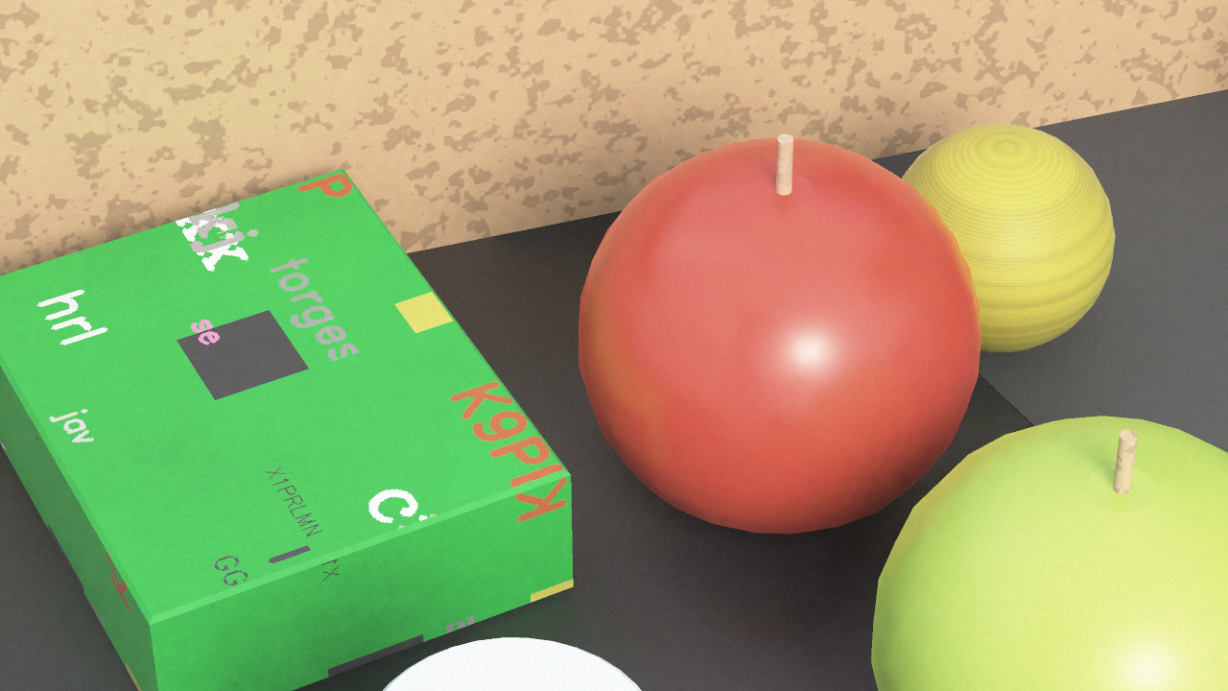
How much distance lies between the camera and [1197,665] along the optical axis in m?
0.462

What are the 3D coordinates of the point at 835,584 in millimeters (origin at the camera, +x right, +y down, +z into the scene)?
(36, 39, 548)

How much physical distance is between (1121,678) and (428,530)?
0.117 m

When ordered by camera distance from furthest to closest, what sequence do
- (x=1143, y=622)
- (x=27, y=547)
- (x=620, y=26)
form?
1. (x=620, y=26)
2. (x=27, y=547)
3. (x=1143, y=622)

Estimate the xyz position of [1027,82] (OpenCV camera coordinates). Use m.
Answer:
(0.078, -0.050, 0.632)

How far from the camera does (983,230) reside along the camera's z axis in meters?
0.564

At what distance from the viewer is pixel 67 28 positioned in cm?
56.0

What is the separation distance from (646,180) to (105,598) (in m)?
0.142

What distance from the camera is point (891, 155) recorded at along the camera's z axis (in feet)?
2.079

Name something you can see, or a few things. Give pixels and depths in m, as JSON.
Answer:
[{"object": "ball", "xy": [1021, 227], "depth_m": 0.563}]

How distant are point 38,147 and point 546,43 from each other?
9.1cm

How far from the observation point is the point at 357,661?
0.533m

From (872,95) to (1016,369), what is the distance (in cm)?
6.6

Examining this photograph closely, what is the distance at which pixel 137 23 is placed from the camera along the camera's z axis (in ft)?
1.850

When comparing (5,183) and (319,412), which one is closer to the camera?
(319,412)

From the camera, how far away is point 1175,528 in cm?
46.9

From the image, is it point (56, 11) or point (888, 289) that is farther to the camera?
point (56, 11)

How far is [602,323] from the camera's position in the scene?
1.747 feet
